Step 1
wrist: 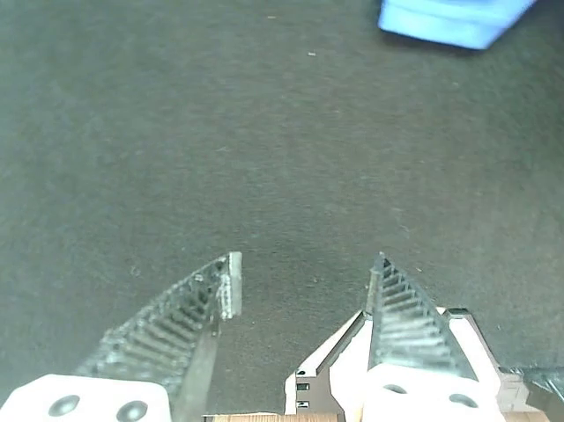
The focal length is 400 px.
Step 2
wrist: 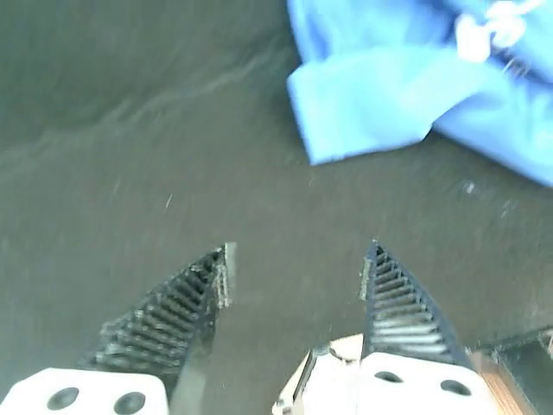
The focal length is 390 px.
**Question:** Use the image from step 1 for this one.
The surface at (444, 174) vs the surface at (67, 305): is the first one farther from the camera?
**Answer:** No

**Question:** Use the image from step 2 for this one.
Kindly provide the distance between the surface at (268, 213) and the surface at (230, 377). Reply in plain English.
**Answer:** Best guess: 5.3 in.

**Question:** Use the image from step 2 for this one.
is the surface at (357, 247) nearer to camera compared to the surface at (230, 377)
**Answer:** Yes

